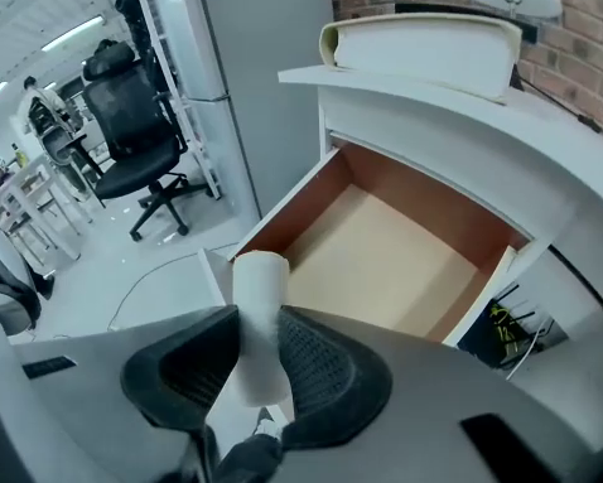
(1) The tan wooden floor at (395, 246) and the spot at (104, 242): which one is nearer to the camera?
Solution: the tan wooden floor at (395, 246)
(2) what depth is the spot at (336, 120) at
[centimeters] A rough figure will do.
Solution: around 25 cm
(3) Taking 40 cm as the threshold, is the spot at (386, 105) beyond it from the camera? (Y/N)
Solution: N
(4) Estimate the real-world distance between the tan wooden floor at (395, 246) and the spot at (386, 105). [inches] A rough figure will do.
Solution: around 9 in
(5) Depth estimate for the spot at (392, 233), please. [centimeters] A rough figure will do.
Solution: around 33 cm
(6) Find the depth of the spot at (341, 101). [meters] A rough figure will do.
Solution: around 0.21 m
